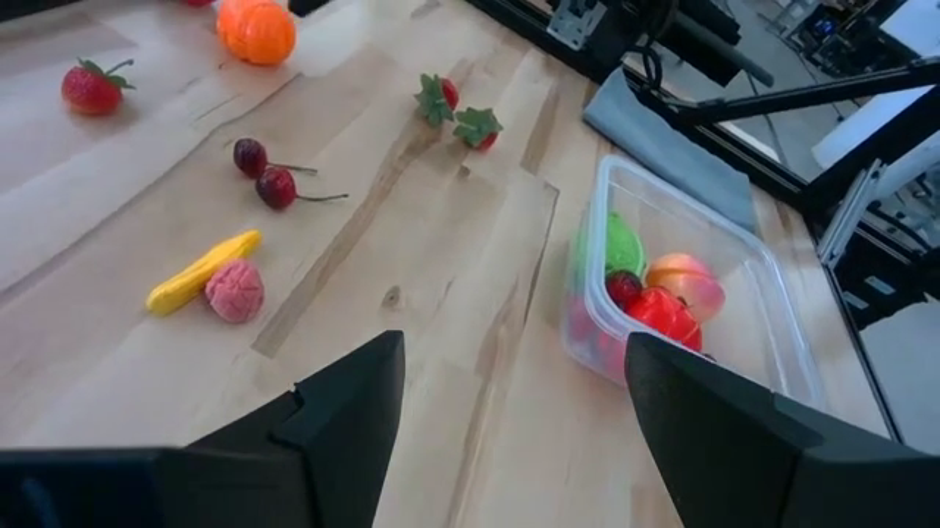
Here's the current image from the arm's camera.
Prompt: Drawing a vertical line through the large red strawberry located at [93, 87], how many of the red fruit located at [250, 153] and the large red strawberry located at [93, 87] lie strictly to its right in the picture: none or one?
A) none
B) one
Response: B)

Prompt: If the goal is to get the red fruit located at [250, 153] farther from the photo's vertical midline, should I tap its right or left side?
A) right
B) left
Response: A)

